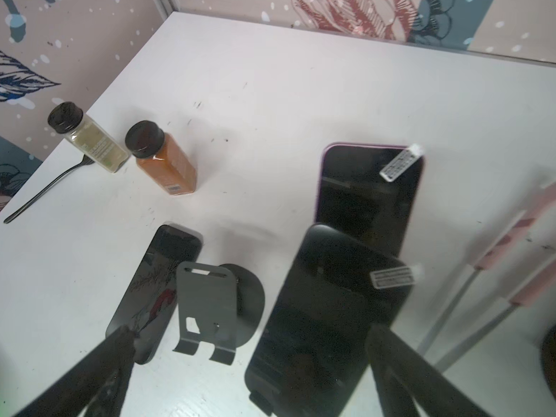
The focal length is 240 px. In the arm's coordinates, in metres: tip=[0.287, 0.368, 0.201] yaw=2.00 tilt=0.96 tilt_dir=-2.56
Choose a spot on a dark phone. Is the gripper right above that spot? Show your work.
Dark phone: pixel (364, 205)
Going straight down, the gripper lands at: (277, 334)
Error right in the image ≈ 0.075 m
Error up in the image ≈ 0.084 m
Image right, in the arm's axes = (cos(yaw), sin(yaw)) = (cos(2.00), sin(2.00)) = (-0.416, 0.909)
Image up, in the arm's axes = (-sin(yaw), cos(yaw)) = (-0.909, -0.416)
Move = error right * image right + error up * image up = 0.075 * (-0.416, 0.909) + 0.084 * (-0.909, -0.416) = (-0.108, 0.033) m
Goal = tip + move = (0.287, 0.368) + (-0.108, 0.033) = (0.179, 0.401) m
Length of the move = sqrt((-0.108)^2 + 0.033^2) = 0.113 m
Lined up (within 0.02 m)? 0.113 >= 0.02, so no
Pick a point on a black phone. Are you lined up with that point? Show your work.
Black phone: pixel (307, 365)
Going straight down, the gripper lands at: (277, 334)
Error right in the image ≈ 0.020 m
Error up in the image ≈ -0.019 m
Image right, in the arm's axes = (cos(yaw), sin(yaw)) = (cos(2.00), sin(2.00)) = (-0.416, 0.909)
Image up, in the arm's axes = (-sin(yaw), cos(yaw)) = (-0.909, -0.416)
Move = error right * image right + error up * image up = 0.020 * (-0.416, 0.909) + (-0.019) * (-0.909, -0.416) = (0.009, 0.026) m
Goal = tip + move = (0.287, 0.368) + (0.009, 0.026) = (0.296, 0.394) m
Length of the move = sqrt(0.009^2 + 0.026^2) = 0.028 m
Lined up (within 0.02 m)? 0.028 >= 0.02, so no
